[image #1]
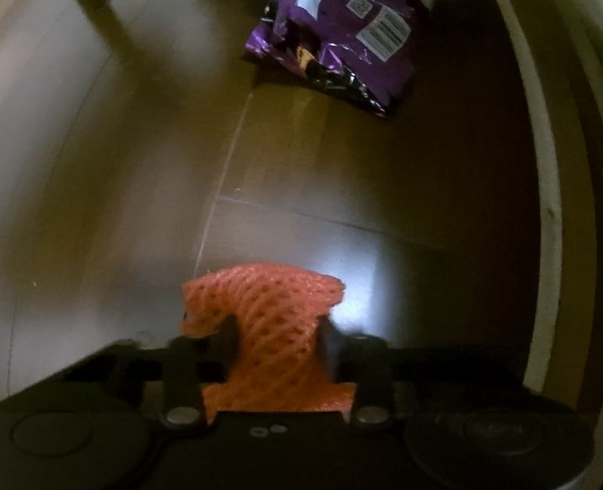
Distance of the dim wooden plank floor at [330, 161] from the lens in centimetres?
20.3 centimetres
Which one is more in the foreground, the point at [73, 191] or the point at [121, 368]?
The point at [121, 368]
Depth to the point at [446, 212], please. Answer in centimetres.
20.0 centimetres
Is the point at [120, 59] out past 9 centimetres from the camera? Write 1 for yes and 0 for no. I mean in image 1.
1
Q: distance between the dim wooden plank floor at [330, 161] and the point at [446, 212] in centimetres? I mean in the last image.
8.4 centimetres
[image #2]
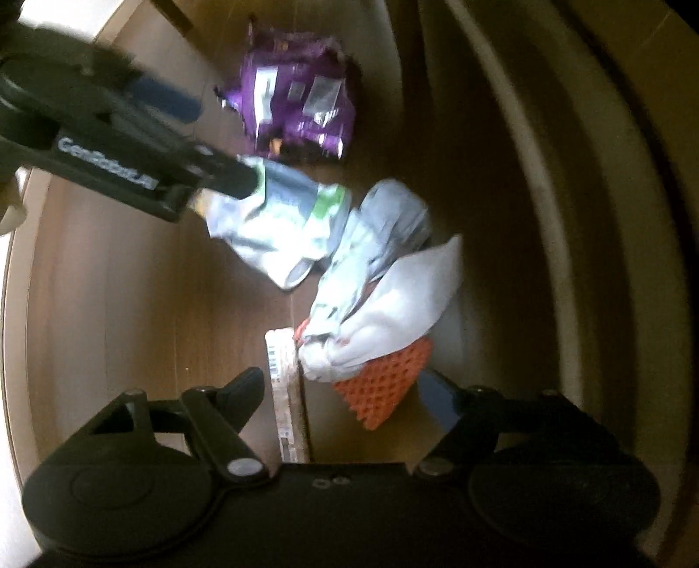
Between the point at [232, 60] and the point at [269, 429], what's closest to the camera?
The point at [269, 429]
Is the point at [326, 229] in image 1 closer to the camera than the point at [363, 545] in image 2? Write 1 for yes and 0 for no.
0
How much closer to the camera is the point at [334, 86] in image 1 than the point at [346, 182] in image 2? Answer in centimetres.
8.6 centimetres
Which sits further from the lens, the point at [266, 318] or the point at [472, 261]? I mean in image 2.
The point at [266, 318]
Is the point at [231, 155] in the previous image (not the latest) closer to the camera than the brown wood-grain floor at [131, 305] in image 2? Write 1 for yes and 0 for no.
1
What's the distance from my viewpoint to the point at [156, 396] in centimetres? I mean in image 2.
32.4 centimetres
